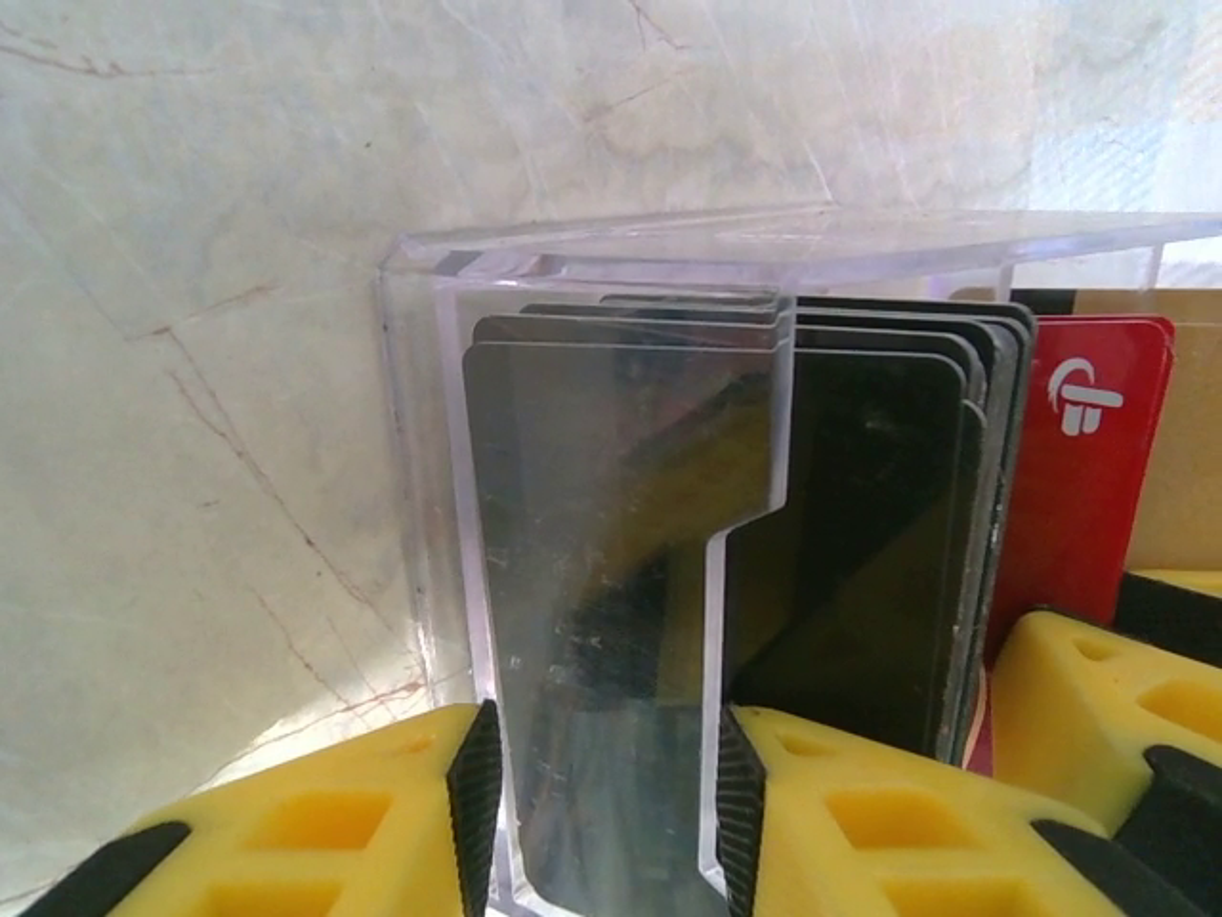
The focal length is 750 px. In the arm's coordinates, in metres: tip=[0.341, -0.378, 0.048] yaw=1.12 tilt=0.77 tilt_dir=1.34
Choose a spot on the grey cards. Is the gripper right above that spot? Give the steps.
Grey cards: pixel (592, 535)
Going straight down, the gripper lands at: (587, 732)
Gap right in the image ≈ 0.001 m
Gap up in the image ≈ 0.026 m
Image right, in the arm's axes = (cos(yaw), sin(yaw)) = (cos(1.12), sin(1.12)) = (0.436, 0.900)
Image up, in the arm's axes = (-sin(yaw), cos(yaw)) = (-0.900, 0.436)
Move = gap right × image right + gap up × image up = 0.001 × (0.436, 0.900) + 0.026 × (-0.900, 0.436) = (-0.023, 0.012) m
Target = tip + move = (0.341, -0.378) + (-0.023, 0.012) = (0.318, -0.366) m
Length of the move = √((-0.023)² + 0.012²) = 0.026 m
Lined up (within 0.02 m)? 0.026 ≥ 0.02, so no
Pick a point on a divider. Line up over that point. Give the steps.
Divider: pixel (755, 478)
Going straight down, the gripper lands at: (587, 732)
Gap right in the image ≈ 0.008 m
Gap up in the image ≈ 0.036 m
Image right, in the arm's axes = (cos(yaw), sin(yaw)) = (cos(1.12), sin(1.12)) = (0.436, 0.900)
Image up, in the arm's axes = (-sin(yaw), cos(yaw)) = (-0.900, 0.436)
Move = gap right × image right + gap up × image up = 0.008 × (0.436, 0.900) + 0.036 × (-0.900, 0.436) = (-0.029, 0.023) m
Target = tip + move = (0.341, -0.378) + (-0.029, 0.023) = (0.312, -0.355) m
Length of the move = √((-0.029)² + 0.023²) = 0.037 m
Lined up already (within 0.02 m)? 0.037 ≥ 0.02, so no
